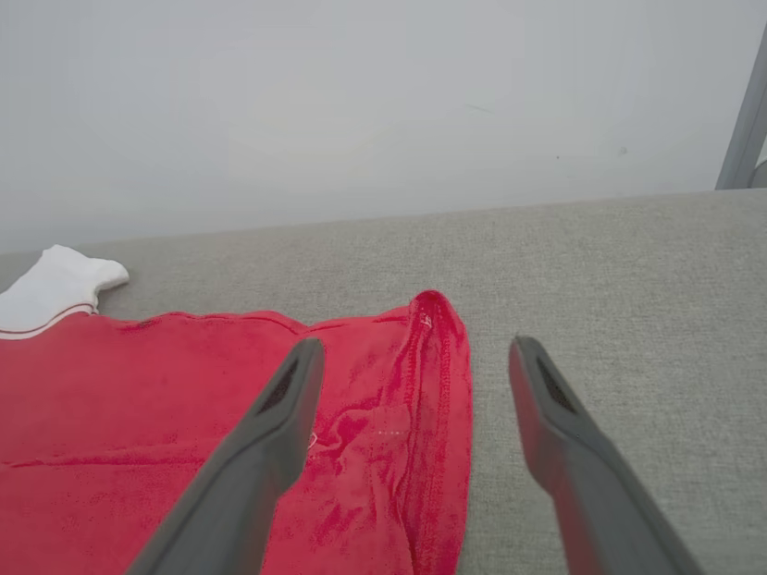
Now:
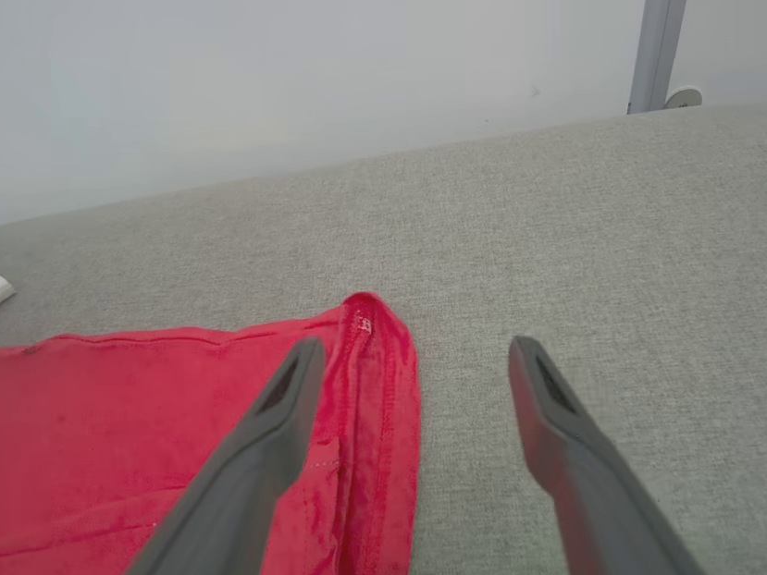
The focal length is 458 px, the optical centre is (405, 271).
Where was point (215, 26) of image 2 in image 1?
[308, 70]
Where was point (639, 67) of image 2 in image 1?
[733, 133]
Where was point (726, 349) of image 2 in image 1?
out of view
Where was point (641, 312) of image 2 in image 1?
[762, 434]
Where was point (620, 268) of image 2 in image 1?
[736, 378]
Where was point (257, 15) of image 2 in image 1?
[351, 62]
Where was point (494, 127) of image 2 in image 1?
[573, 182]
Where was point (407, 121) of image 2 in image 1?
[485, 171]
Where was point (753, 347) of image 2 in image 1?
out of view
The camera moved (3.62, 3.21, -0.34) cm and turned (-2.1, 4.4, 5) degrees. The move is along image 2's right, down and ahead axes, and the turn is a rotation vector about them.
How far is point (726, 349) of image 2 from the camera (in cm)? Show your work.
Match in image 1: out of view, so can't triangulate
Depth ≈ 19.8 cm
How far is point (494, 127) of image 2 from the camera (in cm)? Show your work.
Match in image 1: (573, 182)
Lens distortion: small
Corrected for the turn = (573, 182) rotated by (2.1, -4.4, -5) degrees = (526, 154)
Disparity in x = 526 - 494 = 32 px
Pixels from centre = 526 - 405 = 121 px
Depth = (focal length * move right - pixels from centre * move ahead) / disparity = (458 * 3.62 - 121 * (-0.34)) / 32 = (1657.96 - (-41.14)) / 32 = 1699.1 / 32 = 53.1 cm
